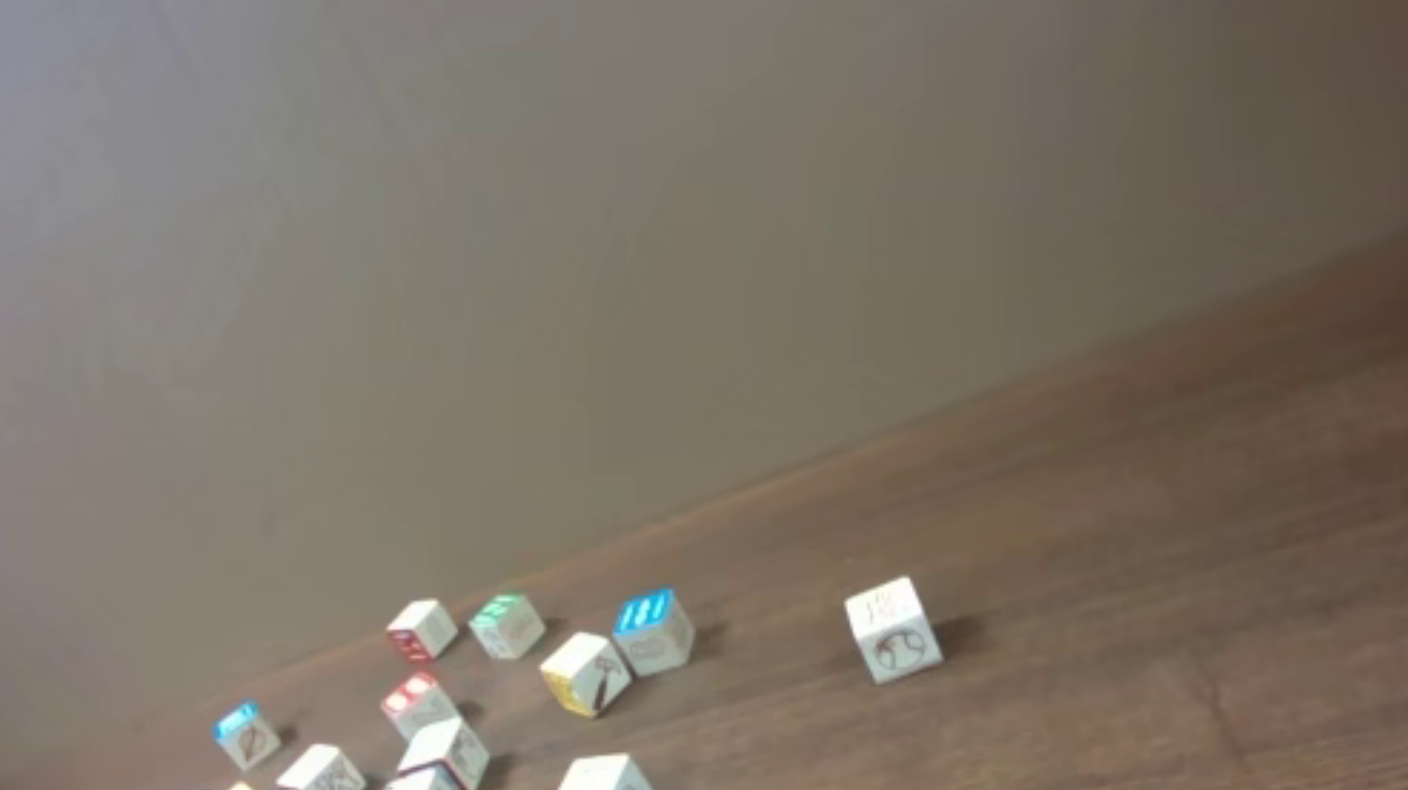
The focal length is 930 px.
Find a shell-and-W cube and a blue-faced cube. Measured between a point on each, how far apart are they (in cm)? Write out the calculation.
Shell-and-W cube: pixel (505, 625), depth ≈ 56.9 cm
Blue-faced cube: pixel (653, 631), depth ≈ 47.4 cm
Difference across the image ≈ 9.3 cm
Depth difference = 56.9 - 47.4 = 9.5 cm
Total distance = √(difference across the image² + depth difference²) = √(9.3² + 9.5²) = 13.3 cm
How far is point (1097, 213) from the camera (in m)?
0.544
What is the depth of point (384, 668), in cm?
66.0
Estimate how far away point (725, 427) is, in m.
0.628
